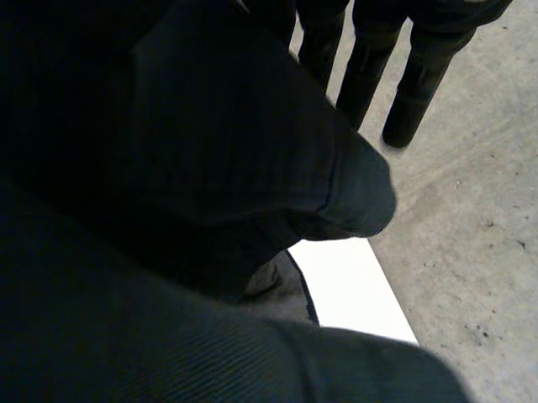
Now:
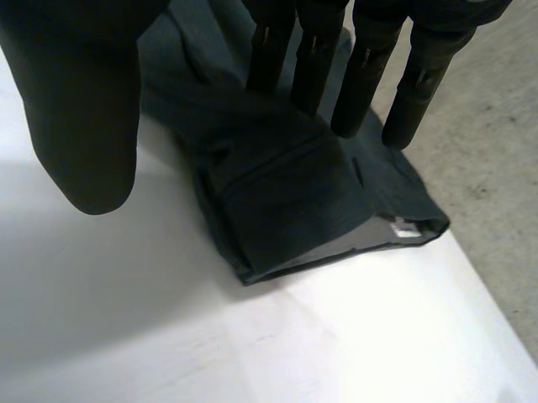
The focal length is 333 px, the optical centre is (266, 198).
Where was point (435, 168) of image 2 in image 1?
[421, 291]
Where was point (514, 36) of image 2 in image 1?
[520, 144]
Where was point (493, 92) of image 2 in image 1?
[496, 206]
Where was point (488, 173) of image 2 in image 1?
[492, 311]
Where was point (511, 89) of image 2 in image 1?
[519, 205]
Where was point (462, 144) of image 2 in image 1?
[457, 266]
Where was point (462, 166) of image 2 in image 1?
[457, 296]
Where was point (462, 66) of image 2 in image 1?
[458, 170]
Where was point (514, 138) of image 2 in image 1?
[526, 270]
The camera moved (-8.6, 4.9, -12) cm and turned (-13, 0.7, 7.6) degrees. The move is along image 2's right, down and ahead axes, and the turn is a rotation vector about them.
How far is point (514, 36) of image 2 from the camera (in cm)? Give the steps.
Same point in image 1: (520, 144)
Lens distortion: small
Without the rotation = (520, 144) rotated by (13, -0.7, -7.6) degrees = (518, 27)
Disparity in y = 27 - 36 = -9 px, too small to triangulate
Depth by eye ≈ 51.7 cm
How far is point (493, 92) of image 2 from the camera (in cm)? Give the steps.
Same point in image 1: (496, 206)
Lens distortion: small
Without the rotation = (496, 206) rotated by (13, -0.7, -7.6) degrees = (491, 99)
Disparity in y = 99 - 92 = 7 px, too small to triangulate
Depth by eye ≈ 53.4 cm
